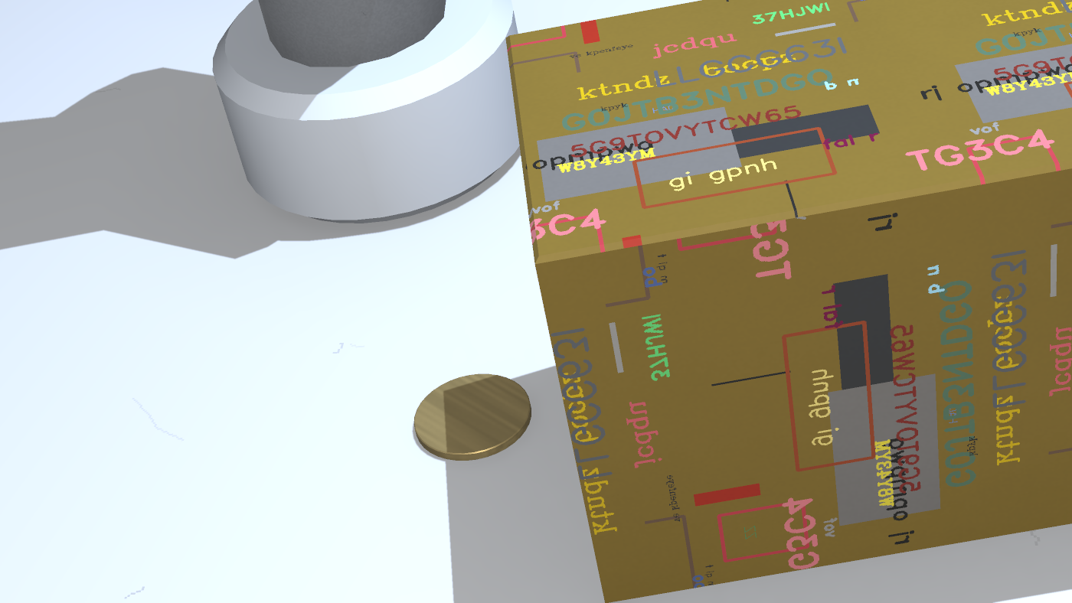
**Camera distance of pixel [626, 325], in cm?**
28.5 centimeters

**Give the depth of the coin at [472, 417] relative to the camera. (Unit: cm)**
36.4 centimeters

**From the camera, how far is pixel [508, 332], in cm?**
38.6 centimeters

